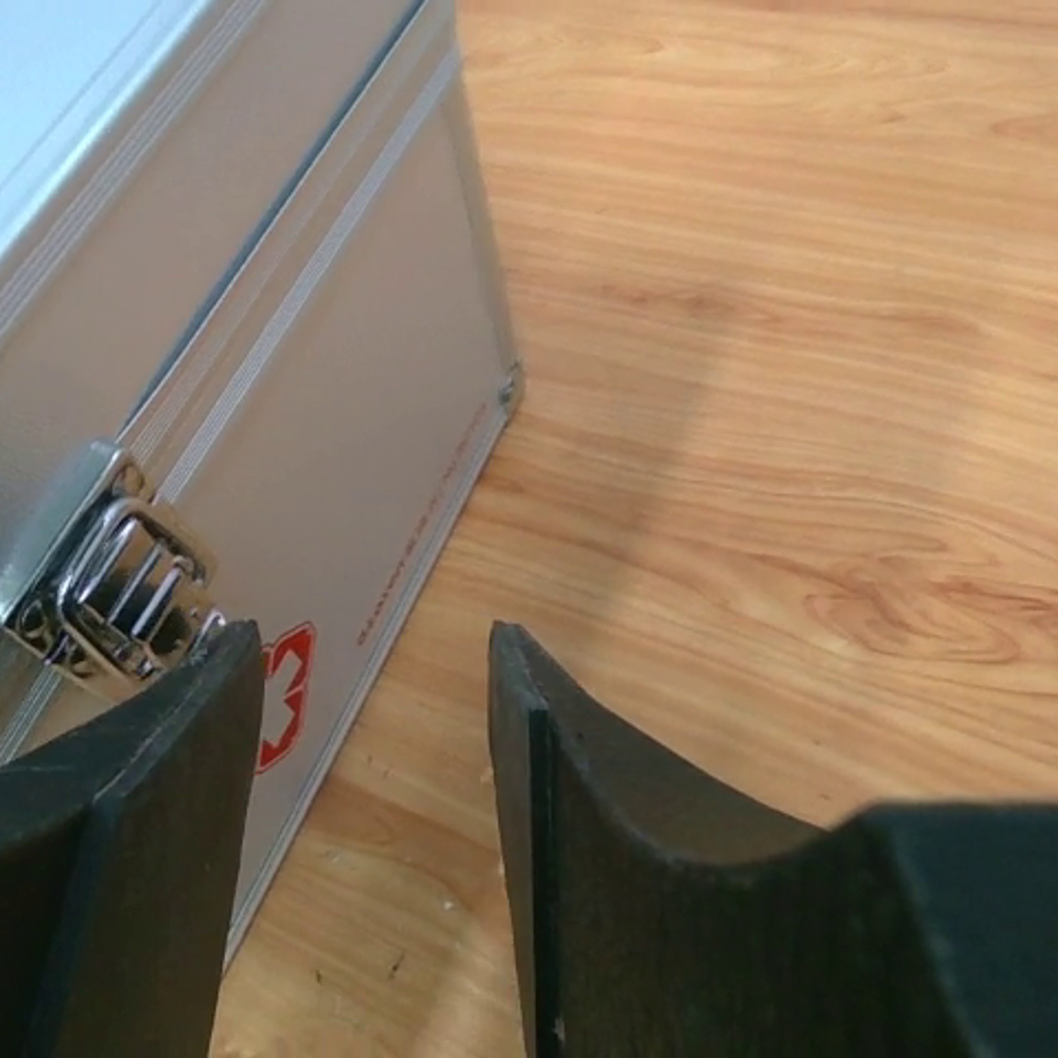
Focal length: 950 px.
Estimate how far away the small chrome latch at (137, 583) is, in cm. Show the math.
Real size ~ 2.8 cm
Edge pixels: (73, 681), (178, 522)
Size in pixels = sqrt((178 - 73)**2 + (681 - 522)**2) = 191 px
Distance = focal length * real size / size in pixels = 950 * 2.8 / 191 = 13.9 cm
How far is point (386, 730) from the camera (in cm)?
23.9
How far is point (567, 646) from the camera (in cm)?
23.9
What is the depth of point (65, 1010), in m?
0.064
